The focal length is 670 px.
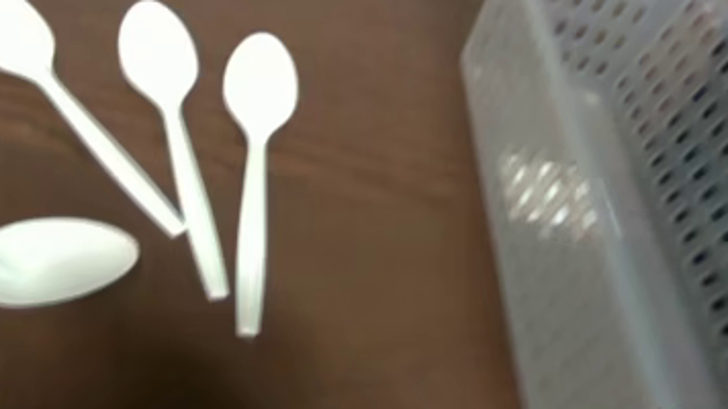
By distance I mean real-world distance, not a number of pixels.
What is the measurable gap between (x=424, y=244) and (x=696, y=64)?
185mm

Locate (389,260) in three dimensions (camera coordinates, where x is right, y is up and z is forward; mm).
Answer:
(11, -26, 305)

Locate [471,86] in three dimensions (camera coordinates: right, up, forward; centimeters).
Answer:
(6.2, 6.8, 39.3)

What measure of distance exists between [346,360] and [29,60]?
0.202 metres

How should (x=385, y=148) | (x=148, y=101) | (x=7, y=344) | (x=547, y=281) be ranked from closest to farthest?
(x=7, y=344) → (x=547, y=281) → (x=148, y=101) → (x=385, y=148)

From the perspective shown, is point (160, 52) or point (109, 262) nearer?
point (109, 262)

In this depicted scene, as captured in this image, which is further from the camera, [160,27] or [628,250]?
[628,250]

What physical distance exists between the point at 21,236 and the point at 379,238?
0.153 m

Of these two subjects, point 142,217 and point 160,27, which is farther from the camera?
point 160,27

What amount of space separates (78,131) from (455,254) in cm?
18.3

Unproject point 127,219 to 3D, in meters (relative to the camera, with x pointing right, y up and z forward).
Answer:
(-0.099, -0.006, 0.273)

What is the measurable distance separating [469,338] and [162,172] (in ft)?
0.507

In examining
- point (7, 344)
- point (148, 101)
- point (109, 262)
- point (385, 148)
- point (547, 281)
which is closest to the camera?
point (7, 344)

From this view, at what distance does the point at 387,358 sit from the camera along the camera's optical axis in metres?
0.273

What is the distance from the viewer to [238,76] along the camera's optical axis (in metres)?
0.335

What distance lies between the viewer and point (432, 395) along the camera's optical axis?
0.884 feet

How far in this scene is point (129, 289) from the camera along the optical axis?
0.835 feet

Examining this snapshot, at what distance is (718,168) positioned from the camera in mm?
341

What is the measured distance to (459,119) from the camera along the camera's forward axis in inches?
15.19

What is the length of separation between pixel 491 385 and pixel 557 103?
0.120 metres

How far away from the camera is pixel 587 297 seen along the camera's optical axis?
0.239 meters

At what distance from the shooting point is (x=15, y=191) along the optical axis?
264 mm

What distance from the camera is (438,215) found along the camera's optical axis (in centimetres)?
33.3
